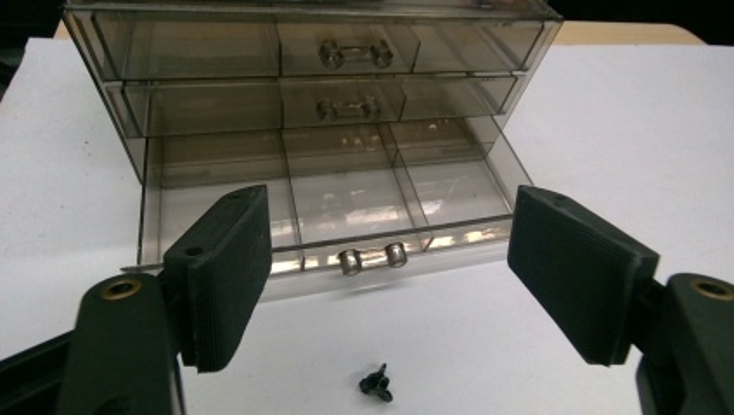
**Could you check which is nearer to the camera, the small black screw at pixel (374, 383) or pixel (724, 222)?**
the small black screw at pixel (374, 383)

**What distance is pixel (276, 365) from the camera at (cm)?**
17.4 cm

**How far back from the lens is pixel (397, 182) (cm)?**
25.2 cm

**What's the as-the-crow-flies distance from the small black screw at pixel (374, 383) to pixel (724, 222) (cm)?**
29.7 cm

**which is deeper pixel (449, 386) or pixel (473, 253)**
pixel (473, 253)

